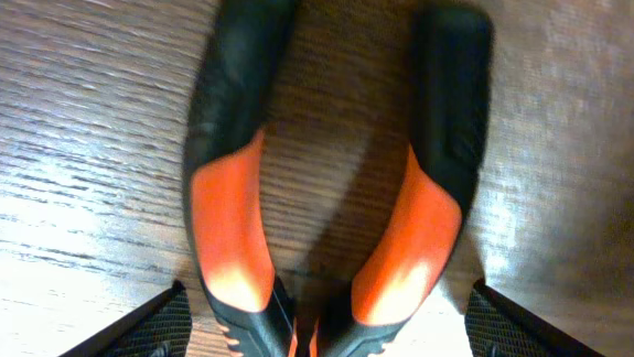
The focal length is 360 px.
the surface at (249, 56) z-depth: 64 millimeters
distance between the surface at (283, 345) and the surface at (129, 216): 47 millimeters
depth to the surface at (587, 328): 98 millimeters
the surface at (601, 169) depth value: 75 millimeters
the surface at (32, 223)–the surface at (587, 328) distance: 148 millimeters
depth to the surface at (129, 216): 85 millimeters
